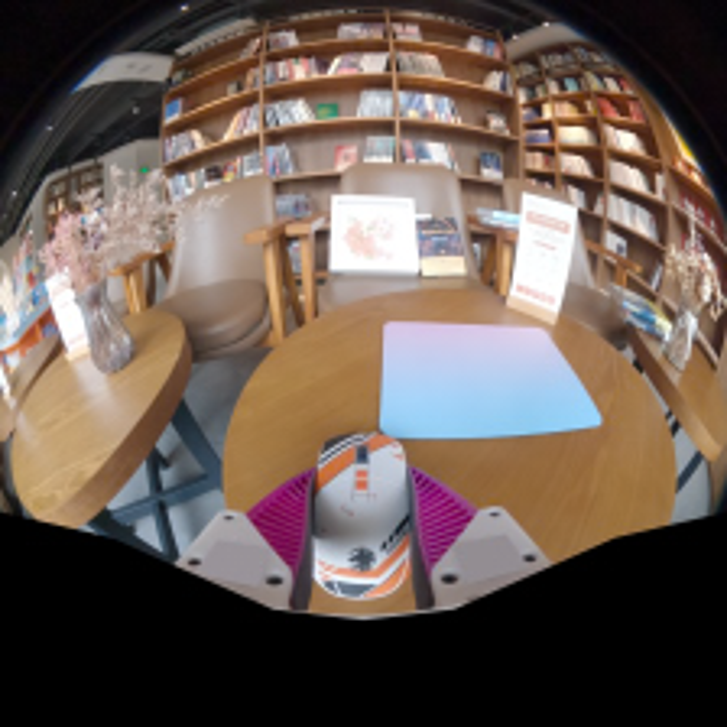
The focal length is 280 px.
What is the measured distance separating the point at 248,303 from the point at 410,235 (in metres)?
0.55

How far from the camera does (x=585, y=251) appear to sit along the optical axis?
35.02 inches

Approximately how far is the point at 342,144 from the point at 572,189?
2235mm

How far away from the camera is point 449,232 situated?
851mm

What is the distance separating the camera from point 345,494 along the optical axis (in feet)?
0.43

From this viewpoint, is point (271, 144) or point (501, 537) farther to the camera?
point (271, 144)

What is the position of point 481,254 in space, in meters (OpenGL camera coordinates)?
(0.869, 0.792, -1.860)

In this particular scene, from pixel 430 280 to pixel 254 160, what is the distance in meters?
1.53

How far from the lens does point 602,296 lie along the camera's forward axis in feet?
2.69

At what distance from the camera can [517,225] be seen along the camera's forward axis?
2.033 feet

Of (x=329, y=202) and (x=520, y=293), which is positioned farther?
(x=329, y=202)

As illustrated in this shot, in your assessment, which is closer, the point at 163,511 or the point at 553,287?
the point at 553,287

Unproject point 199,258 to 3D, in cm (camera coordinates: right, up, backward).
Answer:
(-63.5, 40.4, -91.1)

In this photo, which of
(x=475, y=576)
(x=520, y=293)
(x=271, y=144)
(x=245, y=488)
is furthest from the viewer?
(x=271, y=144)

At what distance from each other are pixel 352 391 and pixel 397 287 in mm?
536

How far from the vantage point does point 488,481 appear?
0.664ft

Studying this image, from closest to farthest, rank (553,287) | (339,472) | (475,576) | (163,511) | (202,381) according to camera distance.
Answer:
(475,576)
(339,472)
(553,287)
(163,511)
(202,381)

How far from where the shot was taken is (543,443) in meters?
0.23

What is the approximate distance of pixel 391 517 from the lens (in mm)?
126

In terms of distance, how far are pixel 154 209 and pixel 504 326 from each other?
543 mm

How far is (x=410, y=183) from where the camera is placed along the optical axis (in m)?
0.87

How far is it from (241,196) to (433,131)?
4.927ft

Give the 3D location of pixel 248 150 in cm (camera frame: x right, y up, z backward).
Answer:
(-83.9, 153.6, -149.1)
